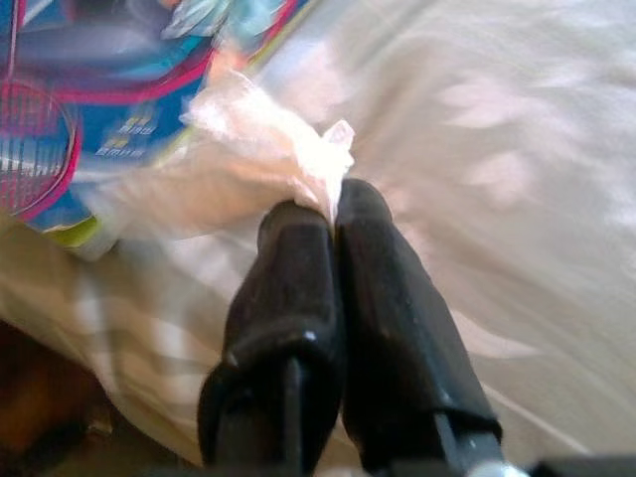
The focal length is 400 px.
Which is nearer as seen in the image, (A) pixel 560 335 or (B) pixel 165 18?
(B) pixel 165 18

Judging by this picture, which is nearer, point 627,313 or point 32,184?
point 32,184

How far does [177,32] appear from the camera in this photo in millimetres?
125

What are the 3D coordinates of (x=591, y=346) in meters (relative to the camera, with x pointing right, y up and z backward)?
(0.103, -0.041, -0.148)

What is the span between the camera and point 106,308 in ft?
0.479

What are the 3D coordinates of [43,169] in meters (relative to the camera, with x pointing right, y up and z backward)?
(-0.079, 0.020, -0.117)

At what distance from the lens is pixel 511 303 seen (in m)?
0.146

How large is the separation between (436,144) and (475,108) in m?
0.023

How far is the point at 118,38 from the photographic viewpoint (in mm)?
122

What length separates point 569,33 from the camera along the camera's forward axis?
17.4cm

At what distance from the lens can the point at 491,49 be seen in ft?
0.544

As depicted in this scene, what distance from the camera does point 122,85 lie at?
12.0 cm

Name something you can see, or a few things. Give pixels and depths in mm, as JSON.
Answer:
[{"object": "crumpled white wrapper", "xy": [267, 148], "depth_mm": 92}]

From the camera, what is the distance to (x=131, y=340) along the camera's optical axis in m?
0.150

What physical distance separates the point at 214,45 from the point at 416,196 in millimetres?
87

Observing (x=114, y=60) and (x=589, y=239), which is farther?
(x=589, y=239)

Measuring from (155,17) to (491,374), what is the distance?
16.3 centimetres

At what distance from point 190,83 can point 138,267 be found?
66 mm
